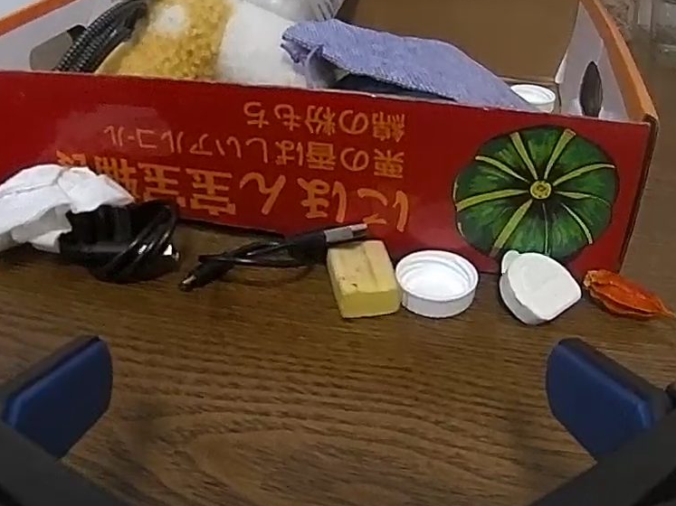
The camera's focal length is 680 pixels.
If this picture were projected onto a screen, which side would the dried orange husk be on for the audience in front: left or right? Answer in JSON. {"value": "right"}
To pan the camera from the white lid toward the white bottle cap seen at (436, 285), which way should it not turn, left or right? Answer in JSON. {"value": "right"}
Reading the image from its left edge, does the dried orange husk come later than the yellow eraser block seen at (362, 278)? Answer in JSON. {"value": "yes"}
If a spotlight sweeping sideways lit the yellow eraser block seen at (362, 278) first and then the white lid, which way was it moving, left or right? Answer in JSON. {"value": "right"}
